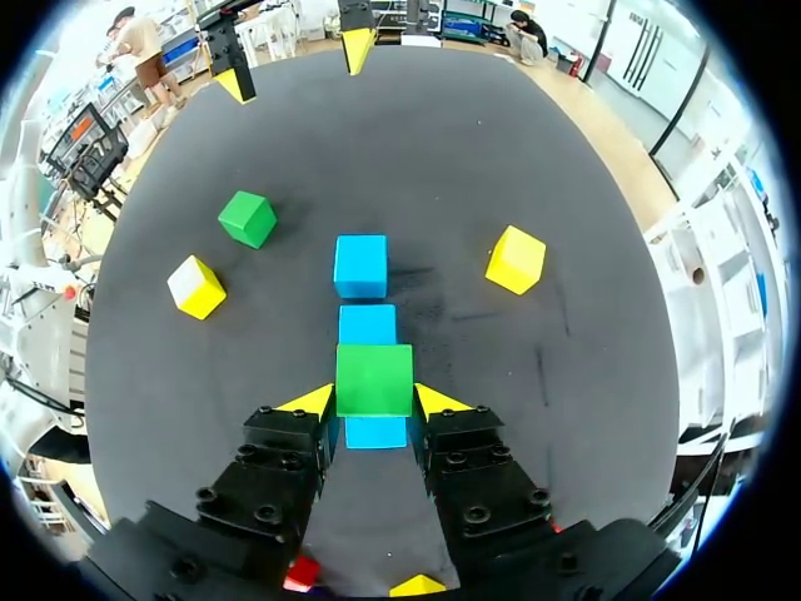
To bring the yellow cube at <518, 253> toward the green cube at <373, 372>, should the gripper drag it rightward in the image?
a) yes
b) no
b
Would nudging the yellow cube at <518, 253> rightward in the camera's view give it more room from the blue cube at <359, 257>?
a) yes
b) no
a
